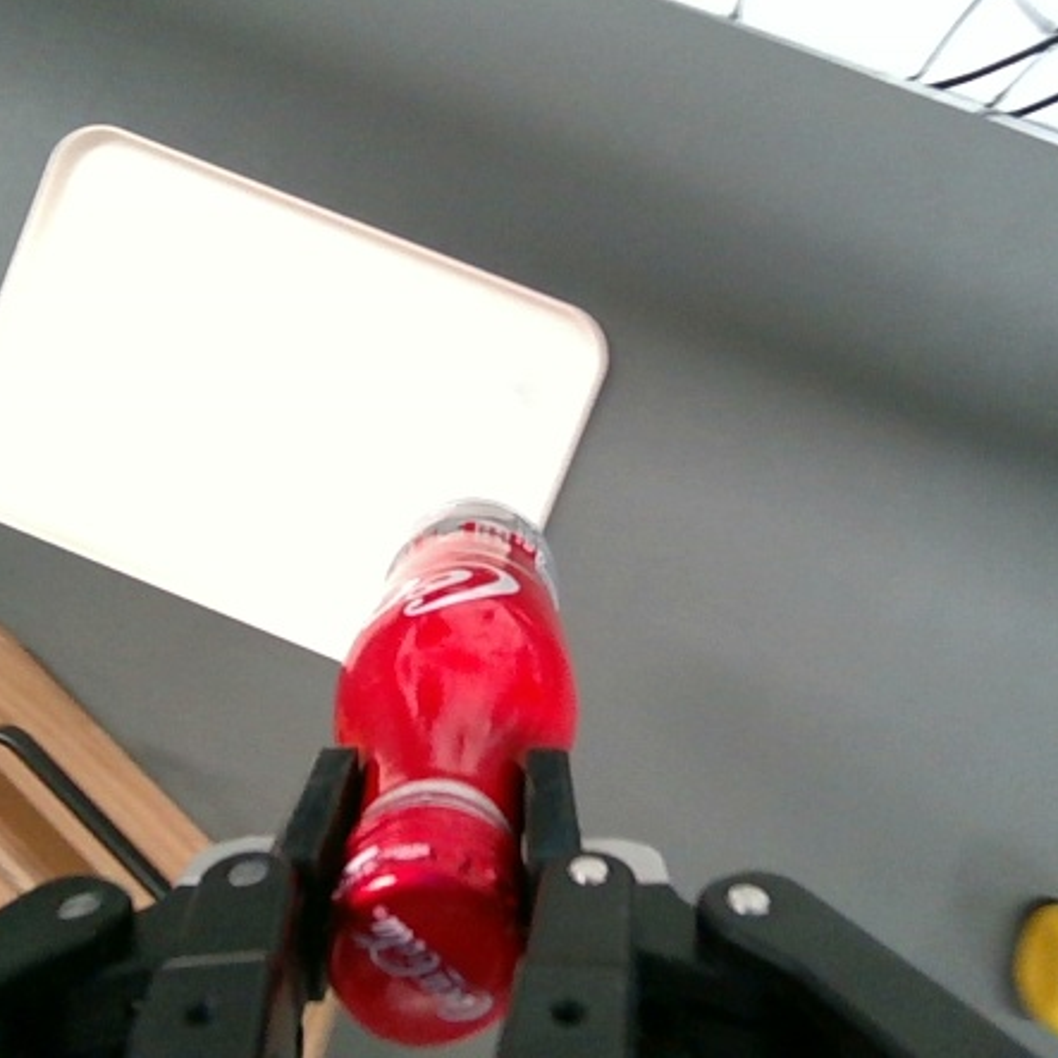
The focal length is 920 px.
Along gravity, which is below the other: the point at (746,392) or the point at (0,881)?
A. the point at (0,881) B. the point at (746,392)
B.
